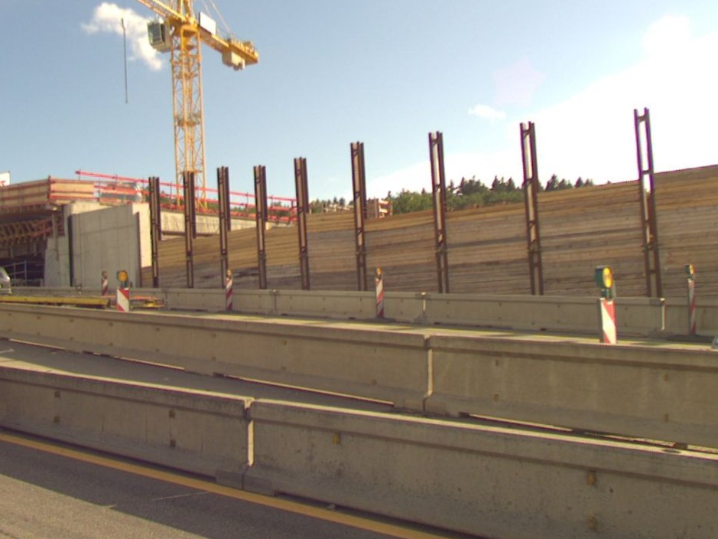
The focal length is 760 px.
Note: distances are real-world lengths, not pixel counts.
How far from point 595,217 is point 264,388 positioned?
662 inches

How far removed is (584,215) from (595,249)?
104cm

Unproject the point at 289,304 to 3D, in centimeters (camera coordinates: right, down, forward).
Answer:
(-227, 110, 2462)

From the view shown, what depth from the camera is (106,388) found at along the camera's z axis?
9.81 meters

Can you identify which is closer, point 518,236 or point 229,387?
point 229,387

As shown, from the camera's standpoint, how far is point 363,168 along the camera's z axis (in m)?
28.4

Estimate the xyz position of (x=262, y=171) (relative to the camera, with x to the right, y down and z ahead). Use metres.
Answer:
(-3.92, -3.85, 30.69)

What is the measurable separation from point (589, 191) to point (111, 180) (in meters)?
25.9

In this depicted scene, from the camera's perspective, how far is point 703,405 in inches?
264

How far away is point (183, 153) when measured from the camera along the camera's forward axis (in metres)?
68.7

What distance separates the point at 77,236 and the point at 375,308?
21031mm

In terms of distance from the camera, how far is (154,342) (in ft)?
38.9

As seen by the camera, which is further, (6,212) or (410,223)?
(6,212)

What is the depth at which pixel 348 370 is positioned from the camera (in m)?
9.02

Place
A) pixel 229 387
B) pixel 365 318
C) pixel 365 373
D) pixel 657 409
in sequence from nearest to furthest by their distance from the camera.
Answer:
1. pixel 657 409
2. pixel 365 373
3. pixel 229 387
4. pixel 365 318

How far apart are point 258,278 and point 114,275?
9.54 metres

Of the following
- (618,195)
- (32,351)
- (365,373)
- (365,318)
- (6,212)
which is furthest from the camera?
(6,212)

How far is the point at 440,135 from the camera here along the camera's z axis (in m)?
26.8

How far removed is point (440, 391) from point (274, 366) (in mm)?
2568

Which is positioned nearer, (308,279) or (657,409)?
(657,409)

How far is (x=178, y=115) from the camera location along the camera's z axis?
69.5m

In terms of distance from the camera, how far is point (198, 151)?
232 feet

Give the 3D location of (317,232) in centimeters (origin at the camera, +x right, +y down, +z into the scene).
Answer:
(-160, -136, 2902)
